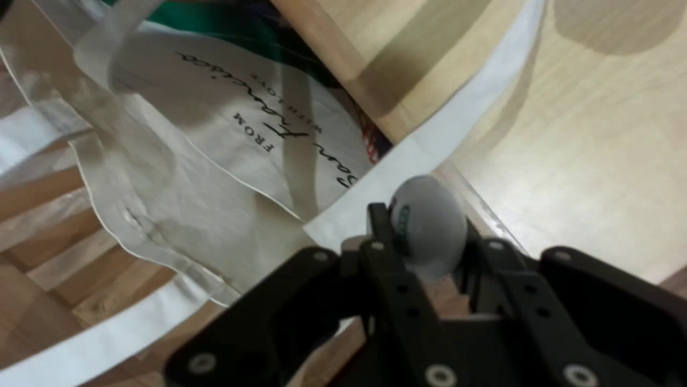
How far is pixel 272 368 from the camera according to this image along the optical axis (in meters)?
0.083

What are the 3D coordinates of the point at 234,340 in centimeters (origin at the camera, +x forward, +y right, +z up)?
(8.6, -2.4, -3.2)

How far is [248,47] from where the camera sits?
410 mm

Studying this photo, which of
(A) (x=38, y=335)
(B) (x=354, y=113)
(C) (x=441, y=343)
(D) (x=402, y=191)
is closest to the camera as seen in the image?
(C) (x=441, y=343)

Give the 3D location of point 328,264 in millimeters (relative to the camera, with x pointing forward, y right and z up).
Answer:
(117, -5, -21)

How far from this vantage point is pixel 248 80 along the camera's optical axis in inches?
13.88

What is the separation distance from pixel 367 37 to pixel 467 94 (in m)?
0.104

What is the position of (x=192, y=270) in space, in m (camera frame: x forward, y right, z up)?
(0.346, -0.135, -0.067)

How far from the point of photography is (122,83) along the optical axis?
280mm

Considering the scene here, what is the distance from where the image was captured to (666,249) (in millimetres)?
319

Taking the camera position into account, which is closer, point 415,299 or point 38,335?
point 415,299

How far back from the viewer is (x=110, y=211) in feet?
1.018

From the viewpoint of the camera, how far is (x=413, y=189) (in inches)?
5.86

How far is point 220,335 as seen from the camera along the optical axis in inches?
3.45

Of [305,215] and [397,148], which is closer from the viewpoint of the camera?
[397,148]

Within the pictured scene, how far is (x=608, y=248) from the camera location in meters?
0.321

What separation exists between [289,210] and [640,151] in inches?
10.67

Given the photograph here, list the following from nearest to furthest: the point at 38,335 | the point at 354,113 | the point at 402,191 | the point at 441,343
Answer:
the point at 441,343 → the point at 402,191 → the point at 38,335 → the point at 354,113

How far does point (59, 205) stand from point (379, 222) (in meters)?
0.359

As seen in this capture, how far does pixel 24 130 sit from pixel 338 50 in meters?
0.230

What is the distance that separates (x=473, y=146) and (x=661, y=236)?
17.0 centimetres

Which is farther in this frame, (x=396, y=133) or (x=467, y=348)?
(x=396, y=133)

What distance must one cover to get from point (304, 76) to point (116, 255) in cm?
25.9
